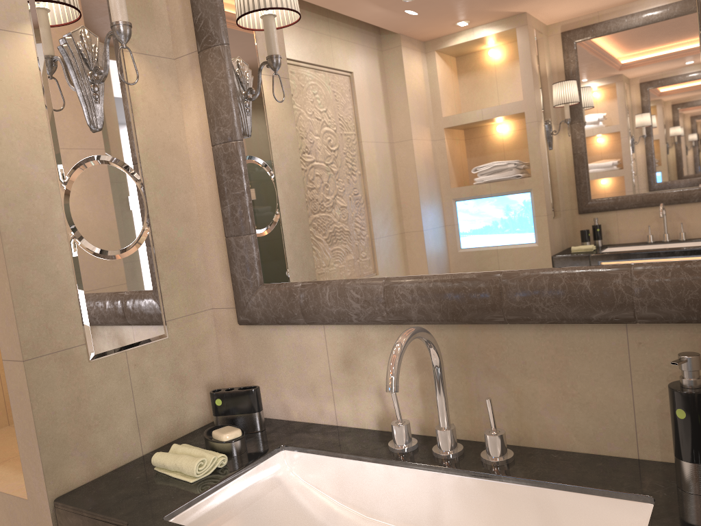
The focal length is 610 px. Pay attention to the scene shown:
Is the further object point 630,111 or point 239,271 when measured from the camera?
point 239,271

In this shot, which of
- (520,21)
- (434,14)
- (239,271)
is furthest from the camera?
(239,271)

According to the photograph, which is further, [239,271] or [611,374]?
[239,271]

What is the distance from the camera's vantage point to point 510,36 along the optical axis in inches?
41.3

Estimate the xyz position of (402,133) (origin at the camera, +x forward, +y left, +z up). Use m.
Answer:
(1.19, -0.10, 0.25)

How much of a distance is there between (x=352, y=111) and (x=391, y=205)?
0.69 feet

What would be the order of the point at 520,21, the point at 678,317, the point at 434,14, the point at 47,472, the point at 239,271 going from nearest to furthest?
the point at 678,317
the point at 520,21
the point at 434,14
the point at 47,472
the point at 239,271

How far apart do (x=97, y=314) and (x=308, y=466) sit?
1.83 feet

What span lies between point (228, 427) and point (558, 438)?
0.70 metres

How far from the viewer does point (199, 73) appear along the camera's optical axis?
58.6 inches

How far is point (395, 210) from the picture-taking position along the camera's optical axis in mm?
1222

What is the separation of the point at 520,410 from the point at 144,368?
0.84 m

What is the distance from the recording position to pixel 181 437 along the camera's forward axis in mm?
1464

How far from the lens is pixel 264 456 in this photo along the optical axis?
128 centimetres

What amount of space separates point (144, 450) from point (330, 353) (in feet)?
1.57

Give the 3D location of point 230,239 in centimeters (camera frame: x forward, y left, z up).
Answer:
(146, 29, 6)

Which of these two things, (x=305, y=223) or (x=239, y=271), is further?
(x=239, y=271)

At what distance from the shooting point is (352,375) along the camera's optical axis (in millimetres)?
1365

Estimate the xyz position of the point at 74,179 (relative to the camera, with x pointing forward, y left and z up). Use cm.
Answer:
(128, 58, 18)

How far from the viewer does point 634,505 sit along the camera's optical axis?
3.08 ft

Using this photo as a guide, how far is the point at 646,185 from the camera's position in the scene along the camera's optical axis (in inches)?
38.1

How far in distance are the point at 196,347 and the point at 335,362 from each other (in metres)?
0.38

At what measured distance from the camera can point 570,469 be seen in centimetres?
104
